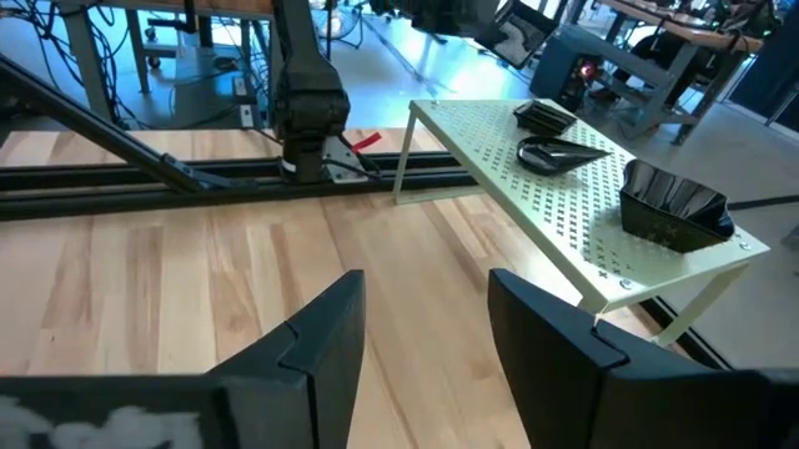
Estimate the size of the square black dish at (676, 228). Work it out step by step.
Physical size ≈ 8.8 cm
Edge pixels: (621, 191), (731, 234)
Apparent size = √((731 - 621)² + (234 - 191)²) = 118 px
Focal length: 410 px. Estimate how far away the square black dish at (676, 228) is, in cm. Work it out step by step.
Depth = focal length × physical size / apparent size = 410 × 8.8 / 118 = 30.6 cm
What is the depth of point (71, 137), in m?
0.548
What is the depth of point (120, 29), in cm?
209.6
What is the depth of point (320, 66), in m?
0.464
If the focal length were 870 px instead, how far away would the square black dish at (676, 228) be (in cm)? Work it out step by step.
Depth = focal length × physical size / apparent size = 870 × 8.8 / 118 = 64.9 cm
